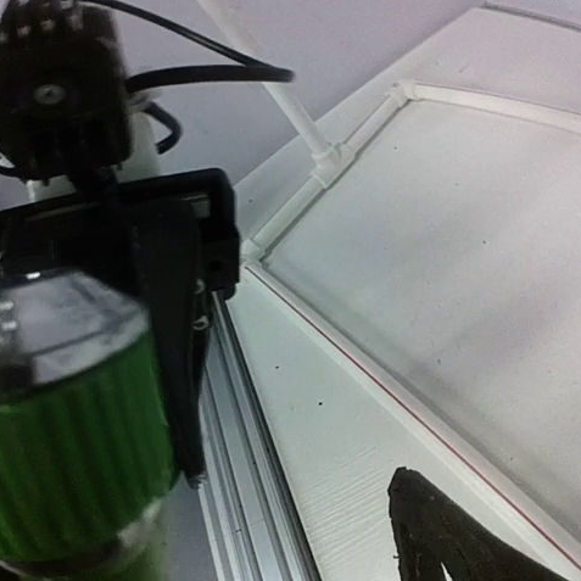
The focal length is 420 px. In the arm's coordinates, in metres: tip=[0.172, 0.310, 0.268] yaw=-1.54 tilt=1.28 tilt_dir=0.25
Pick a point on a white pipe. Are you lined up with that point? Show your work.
White pipe: at (435, 435)
Going straight down, the gripper lands at: (444, 550)
Error right in the picture: about 0.012 m, after correcting for the viewing angle (in raw pixels, the point is left of the landing spot)
Error up in the picture: about 0.099 m
Picture right, in the arm's axes = (cos(yaw), sin(yaw)) = (cos(-1.54), sin(-1.54)) = (0.031, -1.000)
Picture up, in the arm's axes = (-sin(yaw), cos(yaw)) = (1.000, 0.031)
Move = error right * picture right + error up * picture up = 0.012 * (0.031, -1.000) + 0.099 * (1.000, 0.031) = (0.099, -0.009) m
Target = tip + move = (0.172, 0.310) + (0.099, -0.009) = (0.271, 0.301) m
Length of the move = sqrt(0.099^2 + (-0.009)^2) = 0.099 m
Lined up (within 0.02 m)? 0.099 >= 0.02, so no
